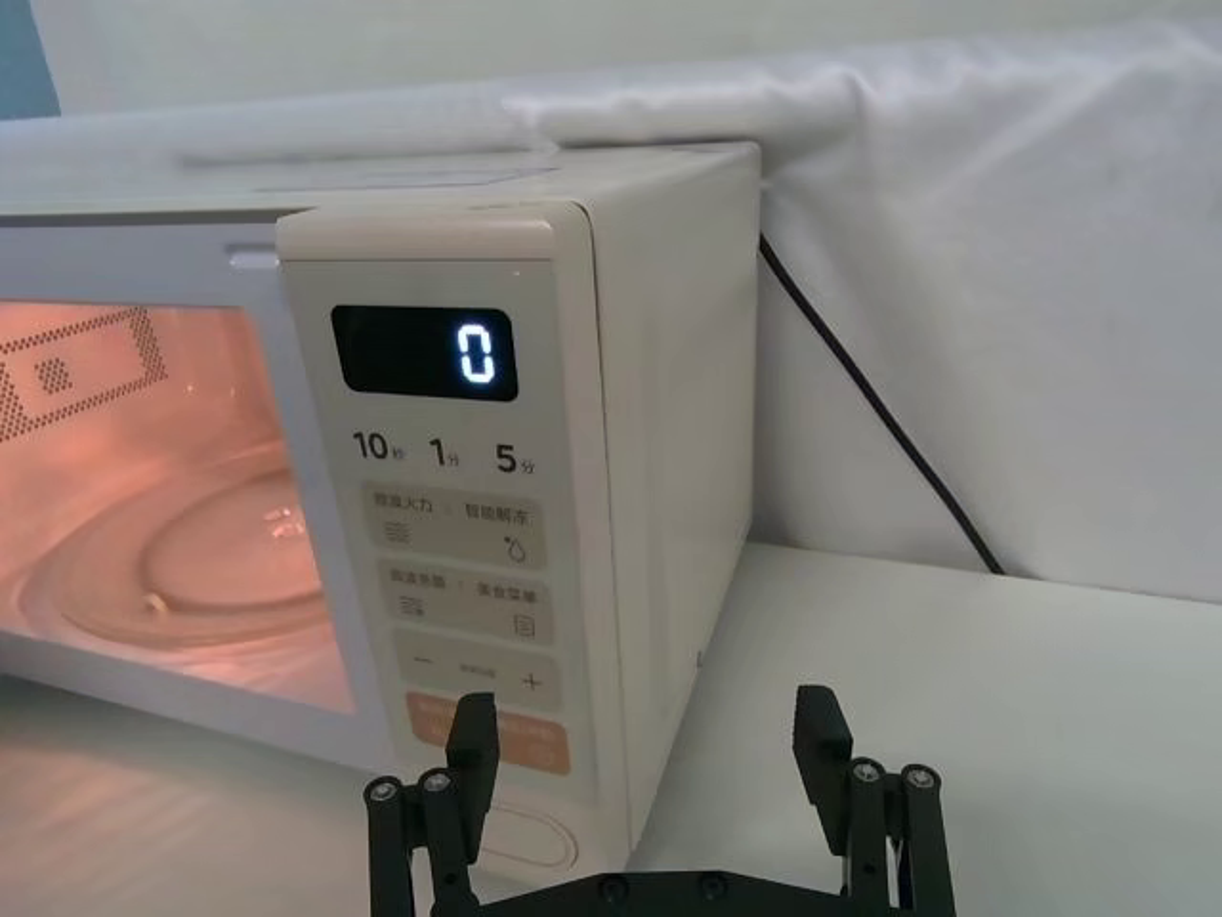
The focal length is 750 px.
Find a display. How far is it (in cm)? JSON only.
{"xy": [422, 354], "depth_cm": 19.3}
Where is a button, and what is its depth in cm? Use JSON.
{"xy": [545, 837], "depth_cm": 26.1}
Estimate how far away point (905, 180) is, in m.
0.389
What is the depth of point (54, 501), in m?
0.473
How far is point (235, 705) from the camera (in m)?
0.335
